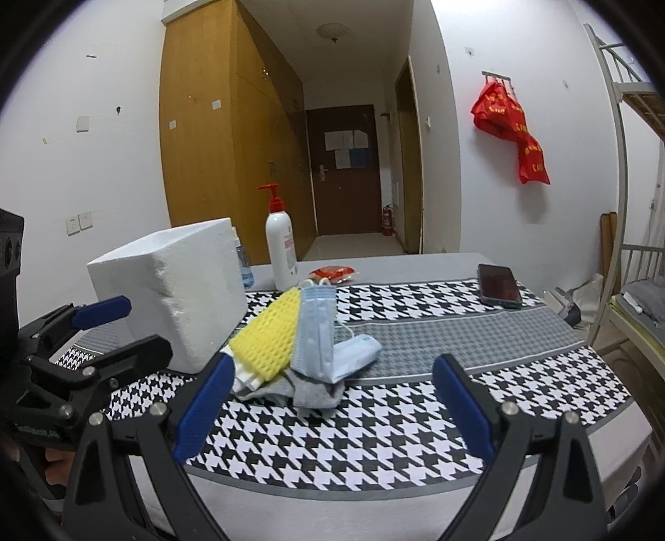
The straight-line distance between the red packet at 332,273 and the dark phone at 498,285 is 31.2 centimetres.
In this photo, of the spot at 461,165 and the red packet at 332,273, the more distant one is the spot at 461,165.
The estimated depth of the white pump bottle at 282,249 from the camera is 44.6 centimetres.
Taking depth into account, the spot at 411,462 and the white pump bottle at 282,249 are 38.3 centimetres apart.
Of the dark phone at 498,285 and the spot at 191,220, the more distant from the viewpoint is the spot at 191,220.
